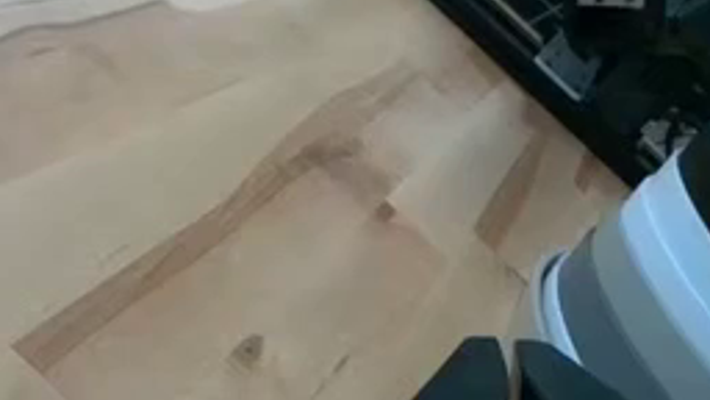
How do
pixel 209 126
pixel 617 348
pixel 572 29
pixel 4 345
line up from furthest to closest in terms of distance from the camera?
1. pixel 572 29
2. pixel 209 126
3. pixel 617 348
4. pixel 4 345

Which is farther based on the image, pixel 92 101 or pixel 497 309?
pixel 497 309

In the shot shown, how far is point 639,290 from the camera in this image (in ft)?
0.949

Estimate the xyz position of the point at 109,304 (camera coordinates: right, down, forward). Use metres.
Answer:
(-0.073, 0.031, 0.275)

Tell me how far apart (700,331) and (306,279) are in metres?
0.144

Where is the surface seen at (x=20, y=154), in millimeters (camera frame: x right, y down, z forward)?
(-106, -14, 295)

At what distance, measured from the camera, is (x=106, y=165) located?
12.44 inches

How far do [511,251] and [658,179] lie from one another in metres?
0.160

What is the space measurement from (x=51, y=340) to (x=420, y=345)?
0.150m

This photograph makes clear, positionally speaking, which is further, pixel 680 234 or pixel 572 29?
pixel 572 29

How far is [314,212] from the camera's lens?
376mm

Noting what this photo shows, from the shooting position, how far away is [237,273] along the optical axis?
32.0 cm

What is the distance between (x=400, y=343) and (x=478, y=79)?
0.325 m

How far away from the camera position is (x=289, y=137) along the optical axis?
15.87 inches

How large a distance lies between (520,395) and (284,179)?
292 mm

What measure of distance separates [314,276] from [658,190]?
0.430ft

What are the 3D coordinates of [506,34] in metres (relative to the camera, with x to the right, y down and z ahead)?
(0.128, -0.138, 0.752)

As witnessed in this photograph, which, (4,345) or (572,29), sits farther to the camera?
(572,29)

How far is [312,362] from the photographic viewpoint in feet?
1.021

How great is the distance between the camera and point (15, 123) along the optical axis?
0.303m

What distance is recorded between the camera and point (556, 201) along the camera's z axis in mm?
562

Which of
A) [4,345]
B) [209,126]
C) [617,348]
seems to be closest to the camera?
[4,345]

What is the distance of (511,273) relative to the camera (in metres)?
0.455
